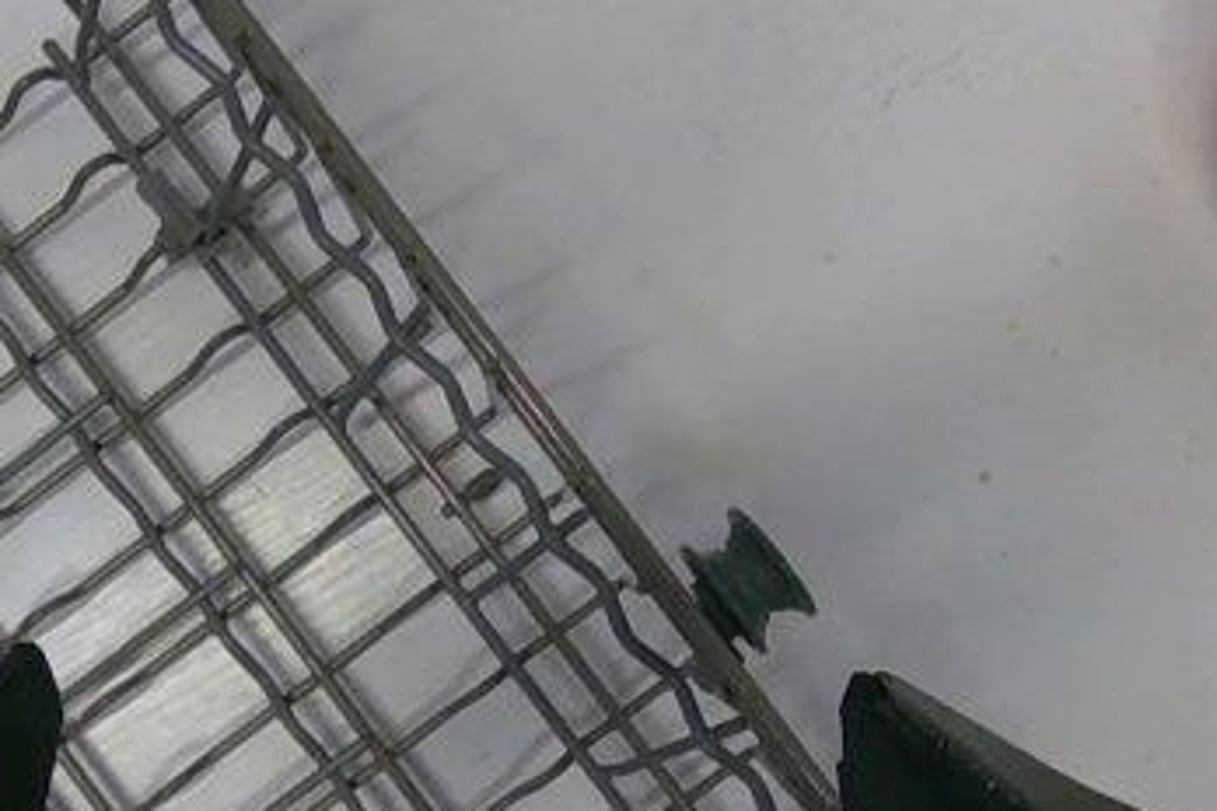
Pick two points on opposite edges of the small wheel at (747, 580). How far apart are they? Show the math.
Actual span ≈ 2.0 cm
Edges: (706, 613), (780, 554)
Apparent span = sqrt((780 - 706)^2 + (613 - 554)^2) = 95 px
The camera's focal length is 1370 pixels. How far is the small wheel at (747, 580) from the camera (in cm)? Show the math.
Depth = focal length * actual span / apparent span = 1370 * 2.0 / 95 = 28.8 cm
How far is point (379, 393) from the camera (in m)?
0.378
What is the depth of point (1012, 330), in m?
0.384
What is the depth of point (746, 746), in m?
0.380
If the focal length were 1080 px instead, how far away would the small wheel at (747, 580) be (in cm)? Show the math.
Depth = focal length * actual span / apparent span = 1080 * 2.0 / 95 = 22.7 cm
